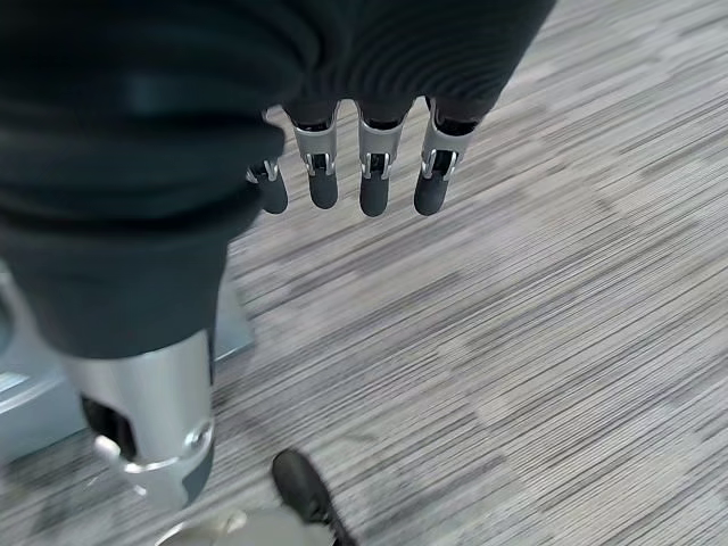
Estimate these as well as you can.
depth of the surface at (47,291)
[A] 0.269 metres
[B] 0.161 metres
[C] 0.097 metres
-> C
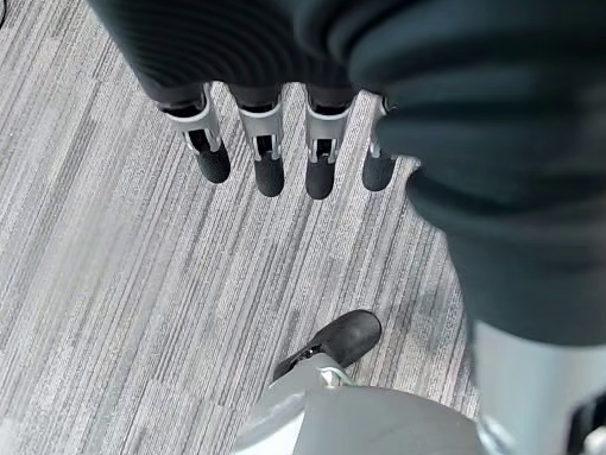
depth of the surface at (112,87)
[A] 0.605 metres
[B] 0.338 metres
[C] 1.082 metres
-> A
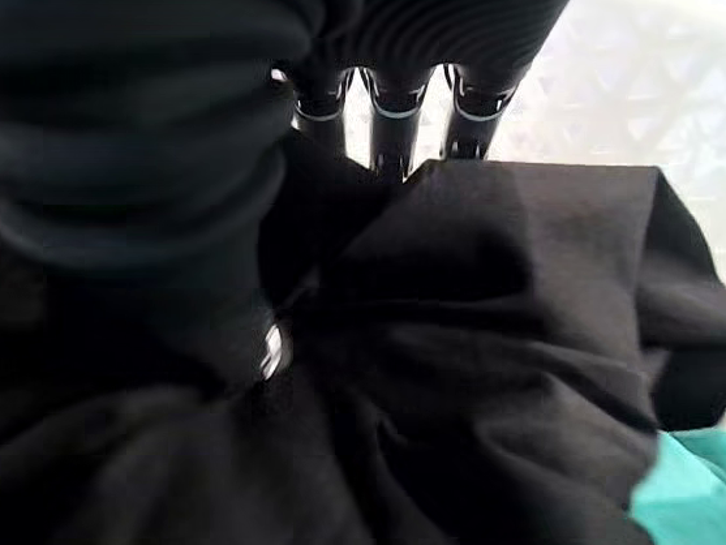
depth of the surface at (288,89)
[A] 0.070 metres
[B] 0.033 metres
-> A
